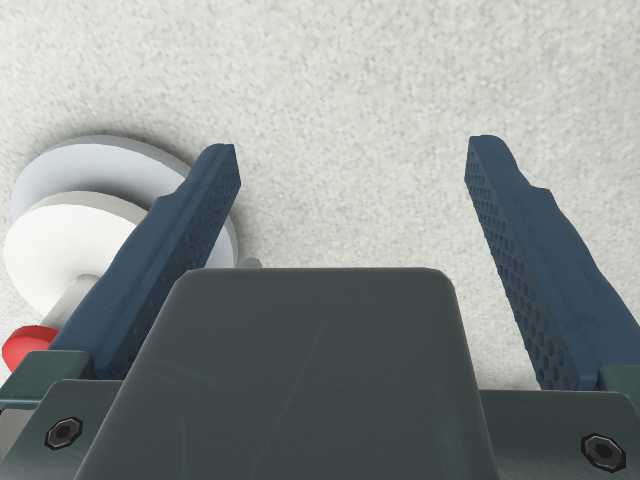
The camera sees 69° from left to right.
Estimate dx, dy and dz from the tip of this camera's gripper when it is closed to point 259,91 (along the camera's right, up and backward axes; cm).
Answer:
(-4.8, 6.3, -11.8)

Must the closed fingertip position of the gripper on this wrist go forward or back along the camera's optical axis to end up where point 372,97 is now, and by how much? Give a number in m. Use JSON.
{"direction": "forward", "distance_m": 0.115}

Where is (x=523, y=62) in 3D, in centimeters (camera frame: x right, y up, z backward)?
(11.5, 10.0, -26.3)

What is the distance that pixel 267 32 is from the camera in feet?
0.867

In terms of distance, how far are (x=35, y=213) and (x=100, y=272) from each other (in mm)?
50

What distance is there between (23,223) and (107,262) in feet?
0.175

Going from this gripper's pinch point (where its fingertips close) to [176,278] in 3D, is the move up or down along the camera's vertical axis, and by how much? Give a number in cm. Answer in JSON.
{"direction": "down", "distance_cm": 3.7}

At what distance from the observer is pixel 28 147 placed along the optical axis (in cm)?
32.0

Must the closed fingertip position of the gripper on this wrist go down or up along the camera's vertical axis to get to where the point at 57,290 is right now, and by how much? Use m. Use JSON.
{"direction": "down", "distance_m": 0.061}

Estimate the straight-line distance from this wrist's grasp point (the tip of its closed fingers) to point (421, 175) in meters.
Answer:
0.154

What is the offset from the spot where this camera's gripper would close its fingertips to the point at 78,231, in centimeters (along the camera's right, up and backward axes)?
(-15.3, -2.3, -10.8)

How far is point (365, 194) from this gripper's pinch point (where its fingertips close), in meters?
0.155

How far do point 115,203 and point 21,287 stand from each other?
3.86 inches

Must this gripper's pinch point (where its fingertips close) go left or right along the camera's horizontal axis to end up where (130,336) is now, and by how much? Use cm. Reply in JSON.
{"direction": "left", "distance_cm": 4.8}

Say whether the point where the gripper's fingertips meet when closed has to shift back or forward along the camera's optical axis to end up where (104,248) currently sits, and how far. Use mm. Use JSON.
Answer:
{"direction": "forward", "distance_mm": 112}

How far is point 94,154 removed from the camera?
11.45 inches

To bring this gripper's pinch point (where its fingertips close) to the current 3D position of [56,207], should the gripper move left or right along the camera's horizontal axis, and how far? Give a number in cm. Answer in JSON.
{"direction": "left", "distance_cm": 16.4}

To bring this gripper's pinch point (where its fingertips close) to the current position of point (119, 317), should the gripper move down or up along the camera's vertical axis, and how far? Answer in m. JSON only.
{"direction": "down", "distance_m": 0.044}

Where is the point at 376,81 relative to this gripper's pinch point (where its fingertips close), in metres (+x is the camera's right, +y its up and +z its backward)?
(0.023, 0.066, -0.109)

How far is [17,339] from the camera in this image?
23.8cm
